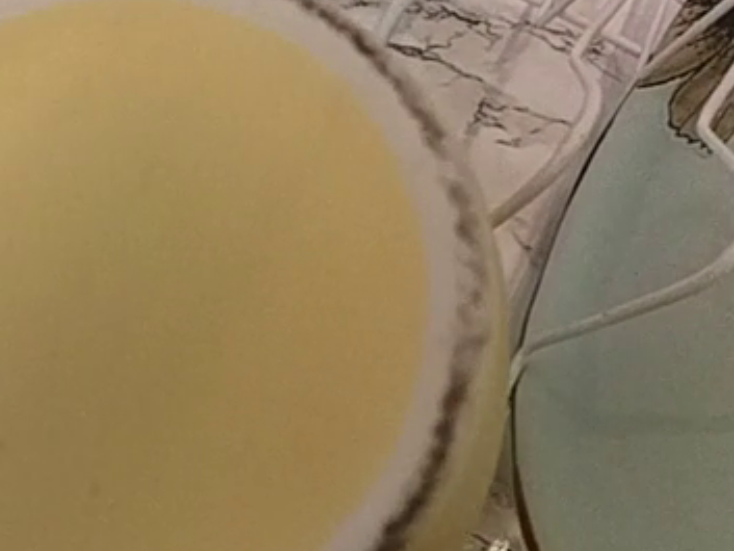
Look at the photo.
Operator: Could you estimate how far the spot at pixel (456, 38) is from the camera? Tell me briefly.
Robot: Seen from the camera, the spot at pixel (456, 38) lies at a depth of 21.0 cm.
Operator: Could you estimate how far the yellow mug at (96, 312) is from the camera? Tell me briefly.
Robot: Seen from the camera, the yellow mug at (96, 312) lies at a depth of 4.1 cm.
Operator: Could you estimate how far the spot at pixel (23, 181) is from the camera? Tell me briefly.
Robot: Seen from the camera, the spot at pixel (23, 181) lies at a depth of 4.4 cm.
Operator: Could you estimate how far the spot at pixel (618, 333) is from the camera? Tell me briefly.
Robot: Seen from the camera, the spot at pixel (618, 333) lies at a depth of 12.3 cm.
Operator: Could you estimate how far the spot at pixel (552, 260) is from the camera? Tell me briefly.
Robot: Seen from the camera, the spot at pixel (552, 260) lies at a depth of 17.3 cm.
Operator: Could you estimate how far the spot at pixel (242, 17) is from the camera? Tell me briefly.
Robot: Seen from the camera, the spot at pixel (242, 17) lies at a depth of 4.7 cm.
